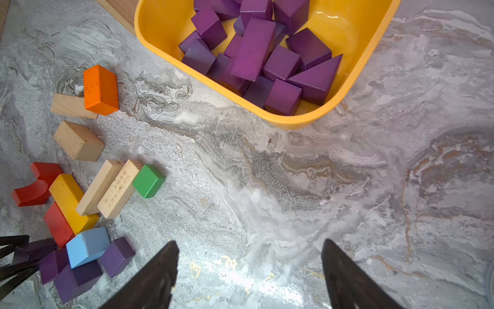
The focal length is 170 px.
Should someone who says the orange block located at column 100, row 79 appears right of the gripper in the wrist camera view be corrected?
yes
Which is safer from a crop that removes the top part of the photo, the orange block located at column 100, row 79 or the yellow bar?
the yellow bar
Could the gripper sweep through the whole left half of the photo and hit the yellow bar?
yes
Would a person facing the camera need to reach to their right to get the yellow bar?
yes
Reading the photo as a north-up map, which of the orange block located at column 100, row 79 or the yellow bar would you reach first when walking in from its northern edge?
the orange block
